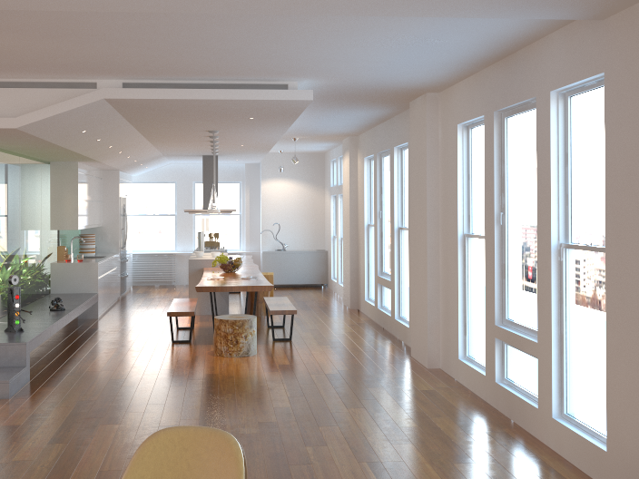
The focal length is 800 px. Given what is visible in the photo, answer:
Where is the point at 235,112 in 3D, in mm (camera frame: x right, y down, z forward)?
(-822, -1248, 7811)

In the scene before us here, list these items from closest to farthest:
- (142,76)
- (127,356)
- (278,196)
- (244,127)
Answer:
(142,76) < (127,356) < (244,127) < (278,196)

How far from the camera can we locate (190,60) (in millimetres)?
6033

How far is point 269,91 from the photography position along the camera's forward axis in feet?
22.8

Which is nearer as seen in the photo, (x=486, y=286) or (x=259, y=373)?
(x=486, y=286)

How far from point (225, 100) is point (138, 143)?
4.34 m

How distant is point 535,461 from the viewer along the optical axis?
5.11 metres

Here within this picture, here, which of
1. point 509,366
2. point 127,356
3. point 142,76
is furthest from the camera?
point 127,356

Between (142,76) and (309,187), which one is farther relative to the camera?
(309,187)

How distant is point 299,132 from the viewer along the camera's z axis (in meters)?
11.9

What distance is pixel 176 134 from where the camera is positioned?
1014 centimetres

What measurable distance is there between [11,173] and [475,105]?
555 cm

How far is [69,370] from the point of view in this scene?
786cm

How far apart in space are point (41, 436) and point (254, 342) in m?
3.36

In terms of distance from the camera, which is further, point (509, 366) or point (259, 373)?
point (259, 373)

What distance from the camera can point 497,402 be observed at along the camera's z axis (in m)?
6.37

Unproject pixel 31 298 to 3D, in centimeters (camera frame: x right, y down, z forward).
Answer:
(-373, 77, 1035)

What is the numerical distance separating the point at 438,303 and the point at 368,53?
9.89 ft

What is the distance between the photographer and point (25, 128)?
6867 mm

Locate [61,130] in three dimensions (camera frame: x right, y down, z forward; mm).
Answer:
(-2478, -1049, 7608)

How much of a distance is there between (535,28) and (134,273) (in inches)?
504

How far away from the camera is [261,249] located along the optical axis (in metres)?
16.4

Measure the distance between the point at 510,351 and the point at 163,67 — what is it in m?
3.51
